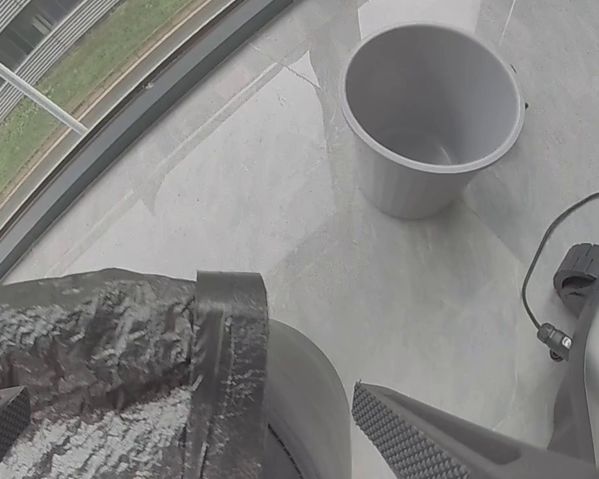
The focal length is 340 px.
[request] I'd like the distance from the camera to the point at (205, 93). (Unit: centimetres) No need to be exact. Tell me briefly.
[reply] The z-distance from the camera to the point at (205, 93) is 73 centimetres.
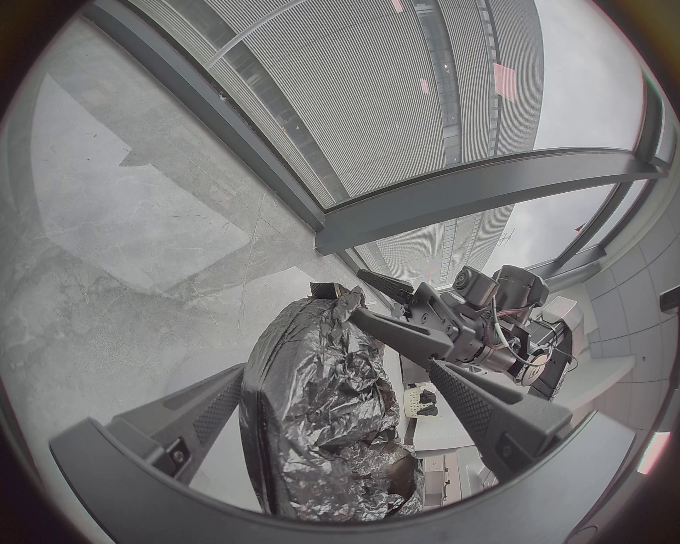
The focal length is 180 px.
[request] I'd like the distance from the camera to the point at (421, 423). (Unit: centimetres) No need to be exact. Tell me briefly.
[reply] The z-distance from the camera to the point at (421, 423) is 151 centimetres.
